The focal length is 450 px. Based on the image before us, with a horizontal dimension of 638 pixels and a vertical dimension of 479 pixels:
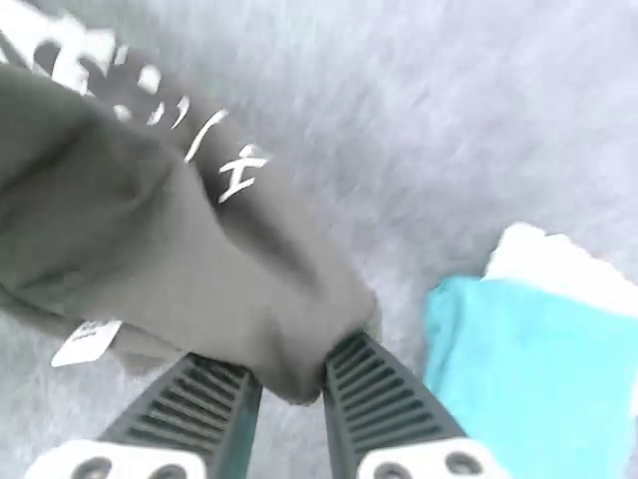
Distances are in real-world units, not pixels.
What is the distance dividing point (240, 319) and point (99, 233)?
58 mm

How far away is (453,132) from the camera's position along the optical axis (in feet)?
1.08

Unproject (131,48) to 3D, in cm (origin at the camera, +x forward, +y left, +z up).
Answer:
(29.5, 11.9, 12.1)

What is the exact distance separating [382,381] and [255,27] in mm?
275

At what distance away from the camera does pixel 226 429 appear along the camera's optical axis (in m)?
0.09

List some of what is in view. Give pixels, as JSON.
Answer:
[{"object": "white label", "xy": [88, 343]}]

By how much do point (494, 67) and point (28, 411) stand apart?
0.39m

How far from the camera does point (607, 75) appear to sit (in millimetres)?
354

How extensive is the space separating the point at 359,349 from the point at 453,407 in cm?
19.3

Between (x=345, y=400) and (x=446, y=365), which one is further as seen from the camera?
(x=446, y=365)

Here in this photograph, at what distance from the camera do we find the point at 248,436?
4.30 inches

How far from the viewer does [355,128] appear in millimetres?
316

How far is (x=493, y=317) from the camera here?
0.29m

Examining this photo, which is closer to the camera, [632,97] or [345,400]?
[345,400]

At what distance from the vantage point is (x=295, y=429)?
0.30 metres

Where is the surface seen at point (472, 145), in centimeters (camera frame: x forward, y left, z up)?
(33.0, -11.5, 6.5)

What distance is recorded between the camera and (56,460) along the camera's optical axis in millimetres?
78
